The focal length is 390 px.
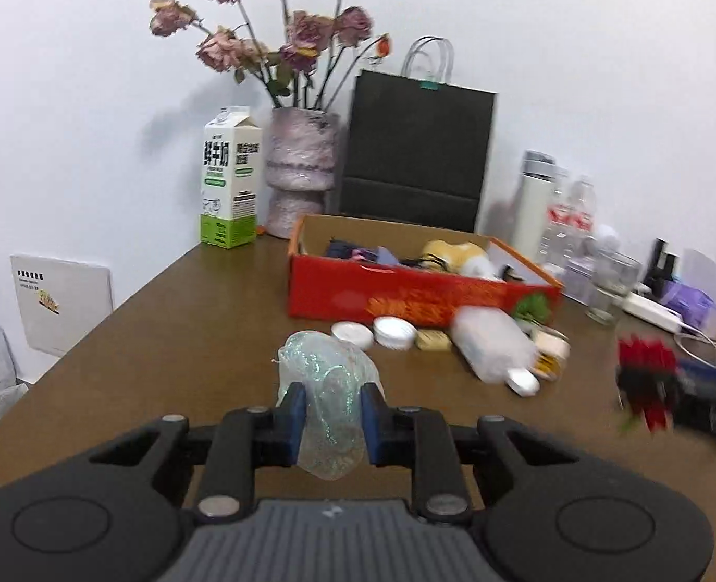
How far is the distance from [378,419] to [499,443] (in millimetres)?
36

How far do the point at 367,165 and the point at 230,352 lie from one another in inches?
17.49

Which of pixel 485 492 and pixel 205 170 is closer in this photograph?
pixel 485 492

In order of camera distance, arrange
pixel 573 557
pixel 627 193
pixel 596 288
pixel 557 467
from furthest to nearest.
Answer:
pixel 627 193 → pixel 596 288 → pixel 557 467 → pixel 573 557

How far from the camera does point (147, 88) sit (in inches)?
27.38

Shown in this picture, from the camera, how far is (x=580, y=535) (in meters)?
0.046

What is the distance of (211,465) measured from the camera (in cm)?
6.9

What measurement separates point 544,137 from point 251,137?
0.603 metres

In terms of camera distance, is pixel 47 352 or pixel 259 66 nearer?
pixel 259 66

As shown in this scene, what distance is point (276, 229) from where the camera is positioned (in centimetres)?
70.8

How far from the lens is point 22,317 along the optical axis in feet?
2.999

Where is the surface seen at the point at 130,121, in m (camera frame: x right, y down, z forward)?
(-0.516, -0.393, 0.723)

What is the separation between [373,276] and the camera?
0.404 metres

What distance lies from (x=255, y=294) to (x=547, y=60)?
30.14 inches

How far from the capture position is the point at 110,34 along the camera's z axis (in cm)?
63.3

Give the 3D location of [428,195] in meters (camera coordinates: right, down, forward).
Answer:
(0.128, -0.170, 0.678)

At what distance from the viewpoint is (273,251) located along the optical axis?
62.9cm

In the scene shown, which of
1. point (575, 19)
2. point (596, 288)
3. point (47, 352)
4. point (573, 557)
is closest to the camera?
point (573, 557)

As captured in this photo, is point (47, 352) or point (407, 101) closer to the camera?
point (407, 101)

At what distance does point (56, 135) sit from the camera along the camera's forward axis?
720 mm

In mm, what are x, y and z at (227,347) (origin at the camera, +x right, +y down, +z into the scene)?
(-122, 53, 349)

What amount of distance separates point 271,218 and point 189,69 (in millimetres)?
397

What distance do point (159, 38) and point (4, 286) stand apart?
3.045 ft
